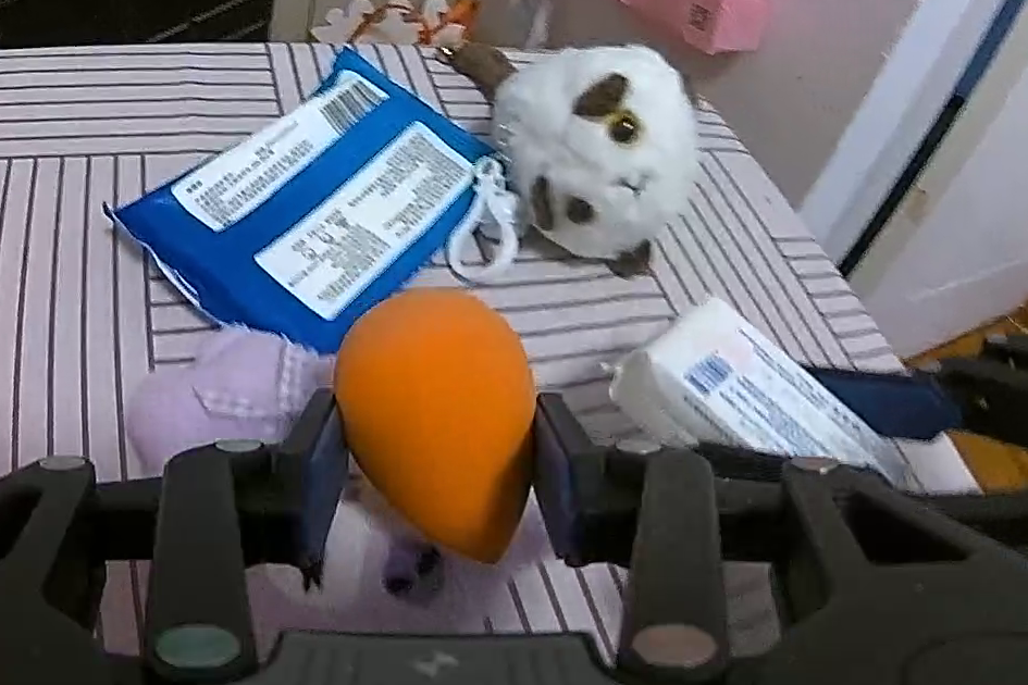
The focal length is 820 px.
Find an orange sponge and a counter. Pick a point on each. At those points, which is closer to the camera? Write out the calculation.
Orange sponge: pixel (434, 421), depth ~ 13.4 cm
Counter: pixel (22, 226), depth ~ 24.2 cm
Compare the depths: 13.4 < 24.2
Closer to the camera: orange sponge
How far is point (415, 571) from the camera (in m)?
0.159
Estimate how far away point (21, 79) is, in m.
0.292
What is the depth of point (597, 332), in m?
0.266
